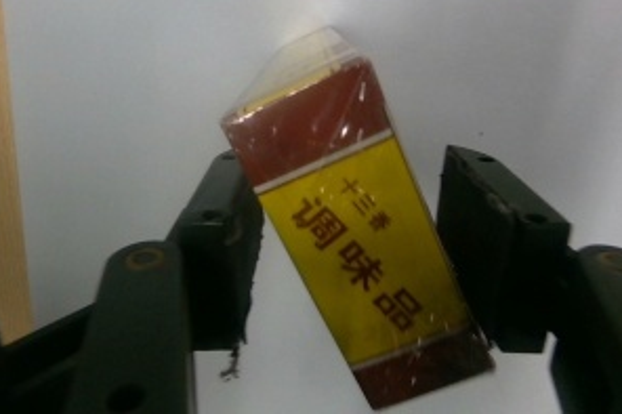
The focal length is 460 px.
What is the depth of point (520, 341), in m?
0.08
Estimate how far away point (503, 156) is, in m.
0.20
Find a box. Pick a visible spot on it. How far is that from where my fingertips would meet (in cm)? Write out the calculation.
Where the fingertips would meet: at (342, 188), depth ≈ 11.2 cm
Box: at (307, 127), depth ≈ 5.5 cm
Forward = object depth - fingertip depth = 5.5 - 11.2 = -5.7 cm
Right of the fingertips ≈ -0.9 cm
Down from the fingertips ≈ -1.1 cm
Total distance = √(forward² + right² + down²) = √((-5.7)² + (-0.9)² + (-1.1)²) = 5.9 cm
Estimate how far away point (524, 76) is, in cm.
18.6
